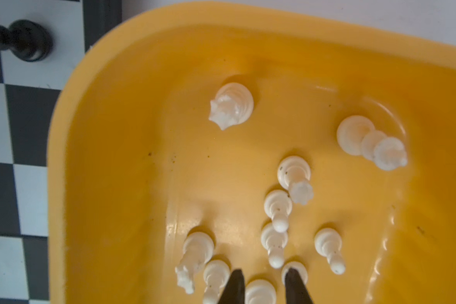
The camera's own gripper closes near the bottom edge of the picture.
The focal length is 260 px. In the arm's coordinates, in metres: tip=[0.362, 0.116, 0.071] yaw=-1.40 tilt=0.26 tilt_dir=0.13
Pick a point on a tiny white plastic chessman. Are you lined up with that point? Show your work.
Tiny white plastic chessman: pixel (259, 299)
Going straight down, the gripper lands at: (259, 208)
Error right in the picture ~ 0.001 m
Error up in the picture ~ -0.050 m
Picture right, in the arm's axes = (cos(yaw), sin(yaw)) = (cos(-1.40), sin(-1.40)) = (0.170, -0.985)
Picture up, in the arm's axes = (-sin(yaw), cos(yaw)) = (0.985, 0.170)
Move = error right * picture right + error up * picture up = 0.001 * (0.170, -0.985) + (-0.050) * (0.985, 0.170) = (-0.049, -0.009) m
Goal = tip + move = (0.362, 0.116) + (-0.049, -0.009) = (0.313, 0.107) m
Distance to move = sqrt((-0.049)**2 + (-0.009)**2) = 0.050 m
Lined up (within 0.02 m)? 0.050 >= 0.02, so no
